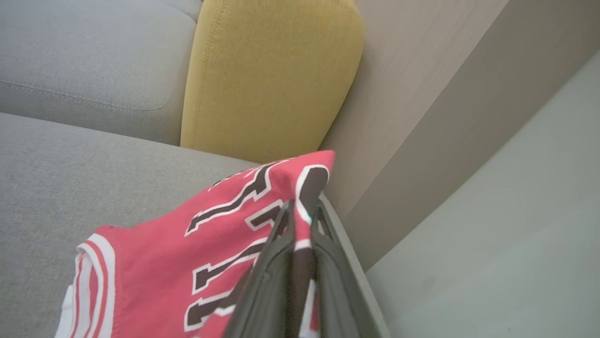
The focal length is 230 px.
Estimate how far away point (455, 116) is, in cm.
33.9
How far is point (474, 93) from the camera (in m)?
0.32
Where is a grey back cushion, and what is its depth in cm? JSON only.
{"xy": [84, 61], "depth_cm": 45.2}
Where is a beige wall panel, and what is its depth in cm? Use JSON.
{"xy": [421, 117], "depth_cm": 33.2}
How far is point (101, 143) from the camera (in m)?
0.30
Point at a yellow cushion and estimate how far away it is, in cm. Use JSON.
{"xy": [267, 75], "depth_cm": 39.9}
